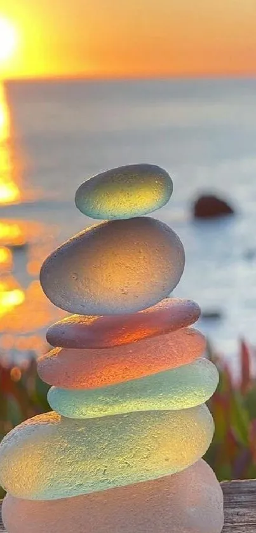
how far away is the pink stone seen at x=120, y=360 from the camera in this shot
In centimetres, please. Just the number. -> 21
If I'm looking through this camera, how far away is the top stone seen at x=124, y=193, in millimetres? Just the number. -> 202
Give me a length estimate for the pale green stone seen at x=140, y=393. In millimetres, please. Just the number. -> 31
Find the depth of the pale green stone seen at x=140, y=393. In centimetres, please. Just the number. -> 21
